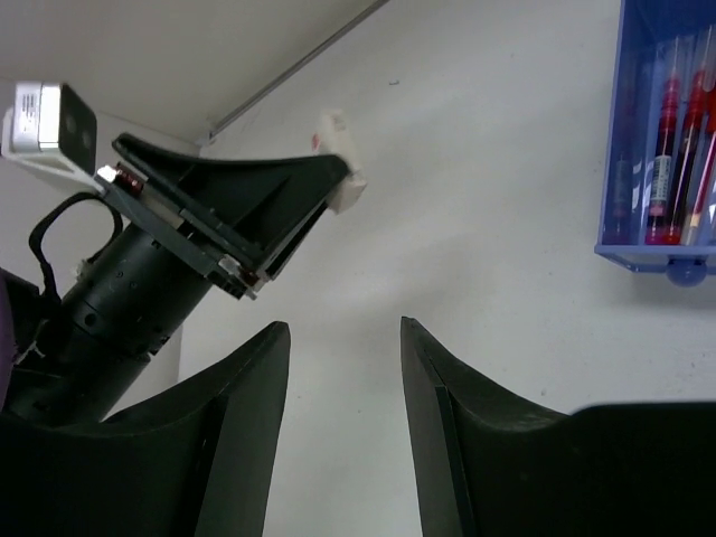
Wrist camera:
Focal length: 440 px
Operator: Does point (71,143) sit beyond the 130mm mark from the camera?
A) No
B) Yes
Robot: B)
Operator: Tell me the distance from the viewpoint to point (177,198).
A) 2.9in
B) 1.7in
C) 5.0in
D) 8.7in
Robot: D)
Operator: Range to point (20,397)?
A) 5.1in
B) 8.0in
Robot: B)
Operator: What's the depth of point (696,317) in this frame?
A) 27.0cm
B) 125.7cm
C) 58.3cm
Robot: A)
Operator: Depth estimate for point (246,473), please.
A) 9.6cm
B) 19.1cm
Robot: A)
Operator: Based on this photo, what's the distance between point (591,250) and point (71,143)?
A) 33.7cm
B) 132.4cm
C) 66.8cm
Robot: A)
